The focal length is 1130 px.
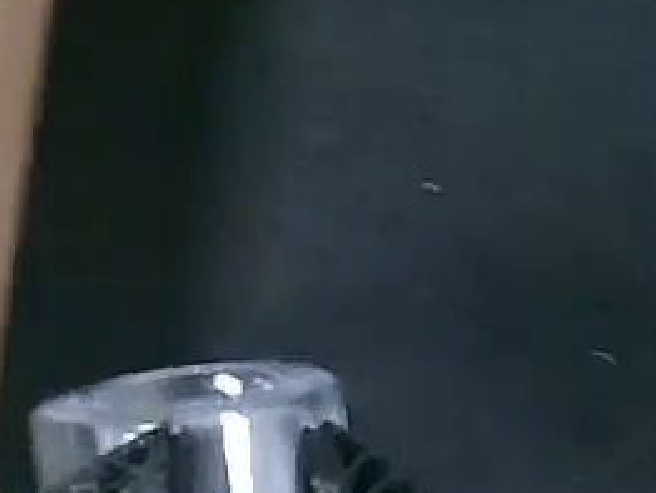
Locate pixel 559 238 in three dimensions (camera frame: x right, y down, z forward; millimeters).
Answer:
(37, -1, 183)

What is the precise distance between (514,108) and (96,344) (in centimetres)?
7.6

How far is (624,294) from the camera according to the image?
0.184 m

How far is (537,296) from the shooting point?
0.183 metres

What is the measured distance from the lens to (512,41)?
0.592ft

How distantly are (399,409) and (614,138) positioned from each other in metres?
0.055

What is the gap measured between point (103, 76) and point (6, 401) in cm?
5.4

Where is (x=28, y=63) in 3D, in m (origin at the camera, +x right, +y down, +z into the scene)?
(-0.044, -0.027, 0.166)

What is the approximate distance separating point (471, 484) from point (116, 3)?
0.095m

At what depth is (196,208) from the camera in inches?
7.02

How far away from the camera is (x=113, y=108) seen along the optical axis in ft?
0.580

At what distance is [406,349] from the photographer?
182mm

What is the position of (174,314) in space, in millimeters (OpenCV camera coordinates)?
(-24, 11, 179)

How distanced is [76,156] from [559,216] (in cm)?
7.7

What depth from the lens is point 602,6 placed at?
0.594 feet

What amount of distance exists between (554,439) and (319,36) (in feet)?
0.245

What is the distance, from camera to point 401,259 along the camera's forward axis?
0.594ft

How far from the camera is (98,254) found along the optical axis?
178 mm
